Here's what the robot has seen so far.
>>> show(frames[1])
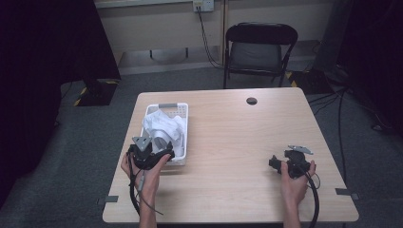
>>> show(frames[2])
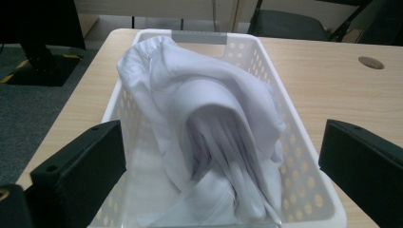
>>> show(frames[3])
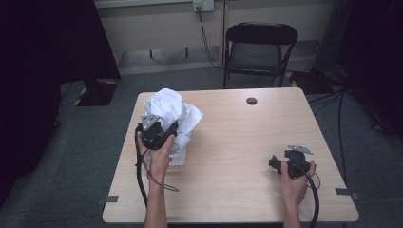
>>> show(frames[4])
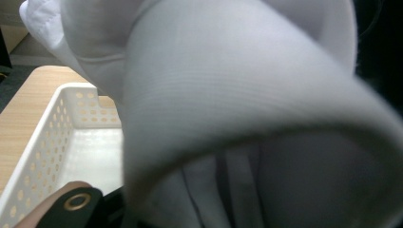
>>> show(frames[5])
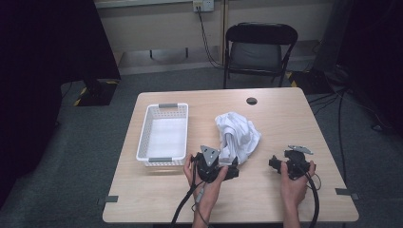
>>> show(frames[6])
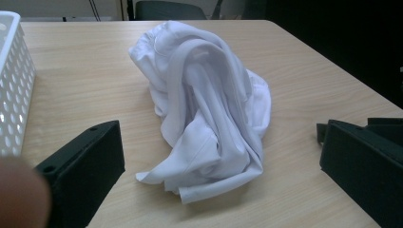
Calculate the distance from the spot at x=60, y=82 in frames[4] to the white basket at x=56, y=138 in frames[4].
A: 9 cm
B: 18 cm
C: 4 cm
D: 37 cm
B: 18 cm

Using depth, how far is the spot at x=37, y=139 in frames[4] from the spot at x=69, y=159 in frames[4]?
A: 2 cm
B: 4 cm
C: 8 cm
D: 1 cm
C: 8 cm

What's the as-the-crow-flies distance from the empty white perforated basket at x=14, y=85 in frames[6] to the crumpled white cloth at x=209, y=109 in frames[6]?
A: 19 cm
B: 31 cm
A: 19 cm

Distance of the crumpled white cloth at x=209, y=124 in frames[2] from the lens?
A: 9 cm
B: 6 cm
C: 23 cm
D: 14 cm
D: 14 cm

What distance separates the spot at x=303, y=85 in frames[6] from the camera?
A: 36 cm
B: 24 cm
A: 36 cm

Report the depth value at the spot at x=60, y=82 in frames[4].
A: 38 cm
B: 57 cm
A: 38 cm

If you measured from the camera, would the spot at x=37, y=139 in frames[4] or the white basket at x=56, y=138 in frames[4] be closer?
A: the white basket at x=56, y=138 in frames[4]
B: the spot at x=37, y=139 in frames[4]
B: the spot at x=37, y=139 in frames[4]

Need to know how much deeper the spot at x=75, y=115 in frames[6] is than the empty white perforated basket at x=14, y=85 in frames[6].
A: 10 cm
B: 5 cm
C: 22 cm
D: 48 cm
B: 5 cm

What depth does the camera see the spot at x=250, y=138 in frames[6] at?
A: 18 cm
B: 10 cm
A: 18 cm

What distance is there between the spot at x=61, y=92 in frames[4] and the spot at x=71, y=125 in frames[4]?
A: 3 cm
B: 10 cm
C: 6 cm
C: 6 cm

